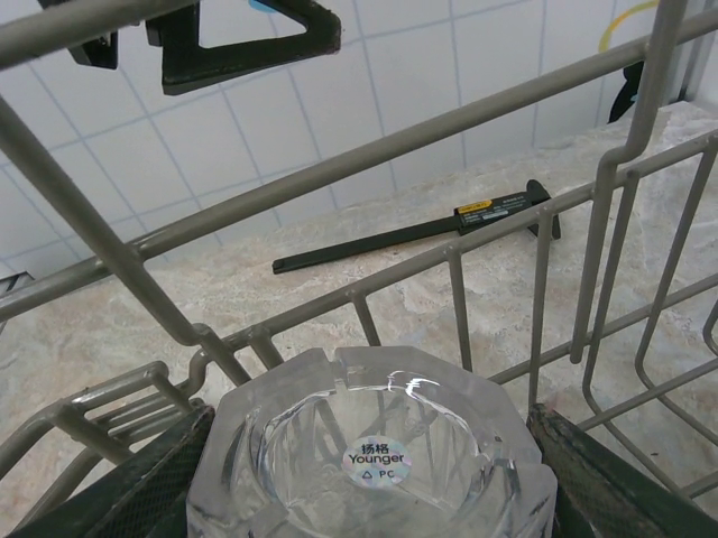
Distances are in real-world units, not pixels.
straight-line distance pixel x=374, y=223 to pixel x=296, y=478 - 0.332 m
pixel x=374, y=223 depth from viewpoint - 0.403 m
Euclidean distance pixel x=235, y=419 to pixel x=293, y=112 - 0.382 m
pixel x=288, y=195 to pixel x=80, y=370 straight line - 0.351 m
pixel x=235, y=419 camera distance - 0.087 m
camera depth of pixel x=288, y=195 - 0.087 m
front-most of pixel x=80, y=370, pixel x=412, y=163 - Pixel x=80, y=370
